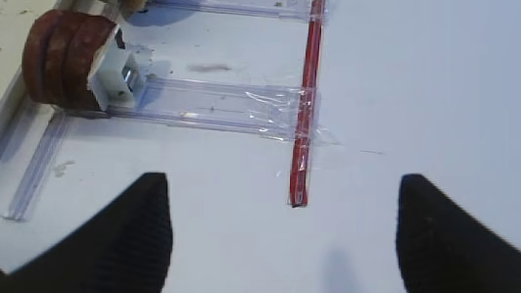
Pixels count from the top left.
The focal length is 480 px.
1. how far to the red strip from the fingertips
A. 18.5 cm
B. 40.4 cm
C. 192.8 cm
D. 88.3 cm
A. 18.5 cm
